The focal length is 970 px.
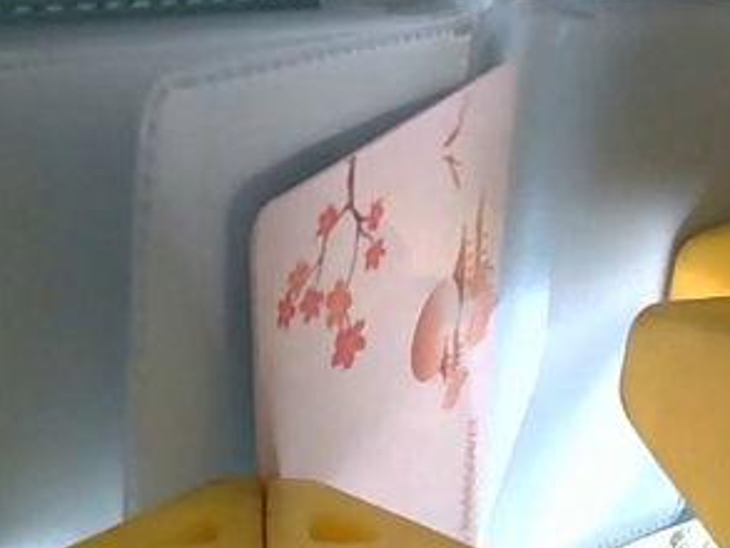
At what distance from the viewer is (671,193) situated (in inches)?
6.29

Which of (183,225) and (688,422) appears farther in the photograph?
(688,422)

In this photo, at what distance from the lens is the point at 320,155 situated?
11.4 cm

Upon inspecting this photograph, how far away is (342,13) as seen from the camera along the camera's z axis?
112mm

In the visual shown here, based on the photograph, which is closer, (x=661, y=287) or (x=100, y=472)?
(x=100, y=472)

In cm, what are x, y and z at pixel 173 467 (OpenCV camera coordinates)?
(-2.3, 2.3, 11.6)

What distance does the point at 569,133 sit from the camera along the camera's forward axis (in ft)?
0.46

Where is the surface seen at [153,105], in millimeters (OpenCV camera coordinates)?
(-22, -18, 100)

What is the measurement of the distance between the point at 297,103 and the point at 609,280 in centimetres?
6.9

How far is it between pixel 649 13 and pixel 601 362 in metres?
0.06

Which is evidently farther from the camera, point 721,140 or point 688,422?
point 721,140

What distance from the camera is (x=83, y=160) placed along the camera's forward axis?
9.8cm

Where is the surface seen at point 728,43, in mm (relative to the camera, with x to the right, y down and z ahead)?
(56, -36, 156)

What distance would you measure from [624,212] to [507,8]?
4.3 cm

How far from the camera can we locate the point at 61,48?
0.09 metres

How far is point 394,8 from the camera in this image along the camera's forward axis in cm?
11.6

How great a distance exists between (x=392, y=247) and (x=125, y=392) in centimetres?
3.6

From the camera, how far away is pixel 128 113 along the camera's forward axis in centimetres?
9.9

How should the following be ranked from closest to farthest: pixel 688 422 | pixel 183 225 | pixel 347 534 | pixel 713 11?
pixel 347 534
pixel 183 225
pixel 688 422
pixel 713 11

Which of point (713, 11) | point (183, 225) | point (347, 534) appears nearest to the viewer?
point (347, 534)

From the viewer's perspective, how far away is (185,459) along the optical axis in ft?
0.38

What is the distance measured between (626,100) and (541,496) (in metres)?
0.07
